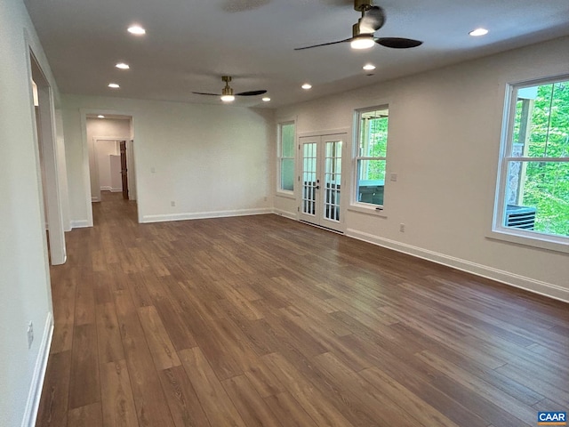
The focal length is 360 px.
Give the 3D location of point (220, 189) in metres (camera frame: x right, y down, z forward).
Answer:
(-1.52, -0.56, 8.56)

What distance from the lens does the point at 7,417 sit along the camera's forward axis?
1.48m

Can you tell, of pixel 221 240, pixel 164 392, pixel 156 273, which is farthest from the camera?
pixel 221 240

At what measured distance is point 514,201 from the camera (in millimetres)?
4219

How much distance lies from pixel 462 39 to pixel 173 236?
530cm

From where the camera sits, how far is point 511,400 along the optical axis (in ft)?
7.12

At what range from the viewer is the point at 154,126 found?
7668 millimetres

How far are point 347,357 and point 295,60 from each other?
3.51 metres

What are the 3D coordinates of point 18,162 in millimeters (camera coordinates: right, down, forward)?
(-1590, -305, 2135)

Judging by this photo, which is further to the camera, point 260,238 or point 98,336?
point 260,238

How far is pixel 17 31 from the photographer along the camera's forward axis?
2406mm

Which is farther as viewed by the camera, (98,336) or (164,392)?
(98,336)

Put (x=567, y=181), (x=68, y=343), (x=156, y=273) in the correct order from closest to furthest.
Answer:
(x=68, y=343) → (x=567, y=181) → (x=156, y=273)

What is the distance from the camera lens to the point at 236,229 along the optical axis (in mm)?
7234

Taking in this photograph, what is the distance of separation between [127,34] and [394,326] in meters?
3.74

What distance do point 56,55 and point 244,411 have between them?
178 inches

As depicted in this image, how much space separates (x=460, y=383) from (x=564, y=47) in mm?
3452

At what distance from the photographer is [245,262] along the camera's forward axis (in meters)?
4.97

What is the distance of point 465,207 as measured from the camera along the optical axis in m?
4.62

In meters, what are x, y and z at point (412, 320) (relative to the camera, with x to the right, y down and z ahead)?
(1.15, 0.97, 3.23)

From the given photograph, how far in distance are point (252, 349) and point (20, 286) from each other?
1.57 meters

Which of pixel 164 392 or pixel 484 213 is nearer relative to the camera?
pixel 164 392

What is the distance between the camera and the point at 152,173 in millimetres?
7801
